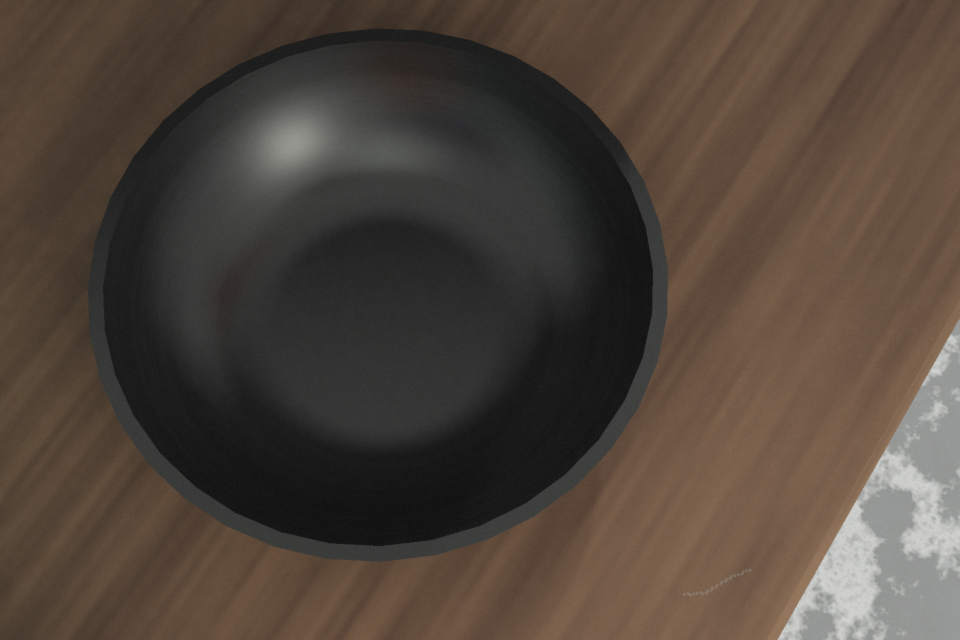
How far off is the bowl at (x=378, y=295) from whoever took this picture? In centimetres, please. No need to be exact. Just the number.
37
What's the range from the camera to pixel (x=810, y=161)? In centimetres, please. No need to be exact. Just the number.
39
Depth-wise, which is further back, pixel (x=816, y=4) or pixel (x=475, y=514)?
pixel (x=816, y=4)
Compute the norm of the vector from pixel (x=475, y=514) to the bowl at (x=378, y=295). In centimetres, please. No need to be exact. Just the number.
6
Compute the depth of pixel (x=688, y=469) in camera coordinates. In centimetres, please. No need to be exact. Just the number.
36
Depth reading at pixel (x=195, y=317)? In centimetres, please. No need to be exact. Just the number.
36
Checking: how far is pixel (x=698, y=442) from my camera right now? In centimetres, please. No need to be exact. Just the number.
36
